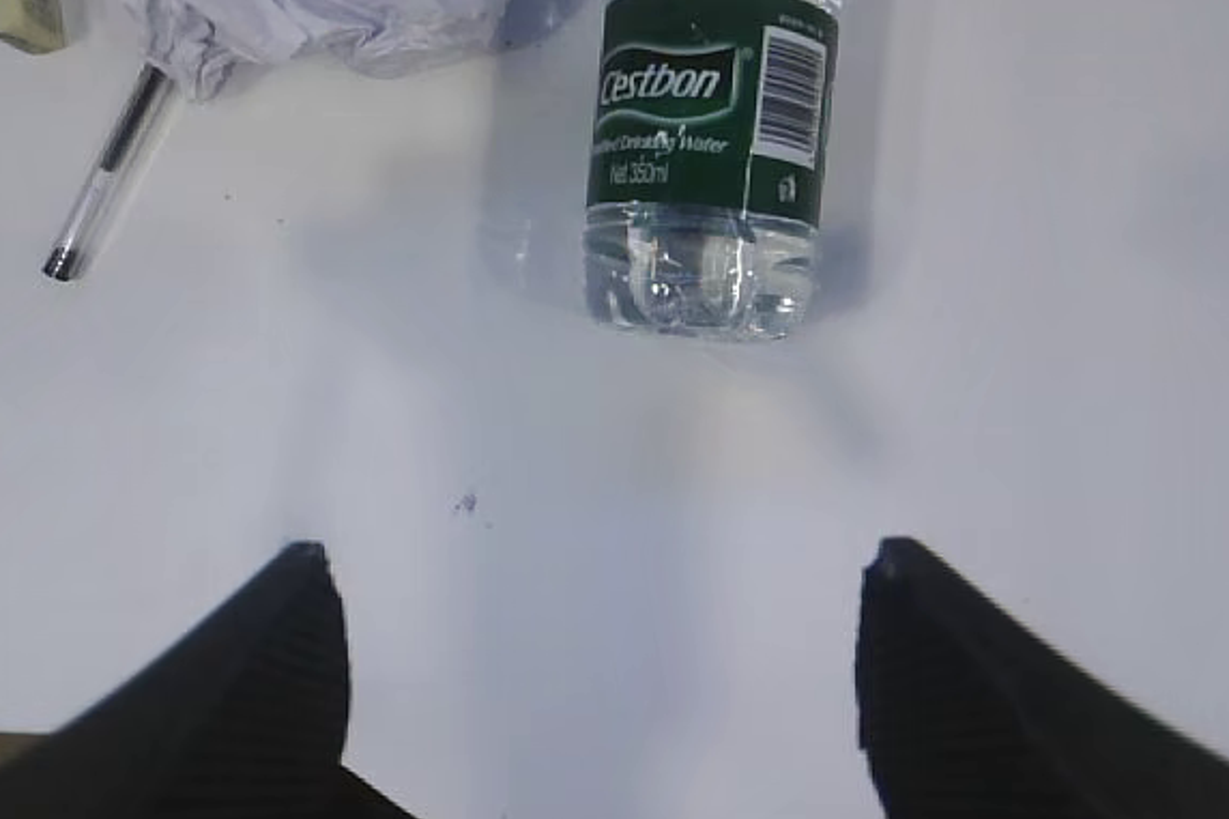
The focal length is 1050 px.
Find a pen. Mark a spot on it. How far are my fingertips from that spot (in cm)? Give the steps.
Where the fingertips would meet: pixel (593, 571), depth ≈ 12.1 cm
Pen: pixel (67, 261), depth ≈ 33.2 cm
Forward = object depth − fingertip depth = 33.2 − 12.1 = 21.1 cm
Right of the fingertips ≈ -16.7 cm
Down from the fingertips ≈ -5.3 cm
Straight-line distance = √(forward² + right² + down²) = √(21.1² + (-16.7)² + (-5.3)²) = 27.4 cm
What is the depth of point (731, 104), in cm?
25.3
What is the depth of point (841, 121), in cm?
30.7
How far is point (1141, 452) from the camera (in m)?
0.293
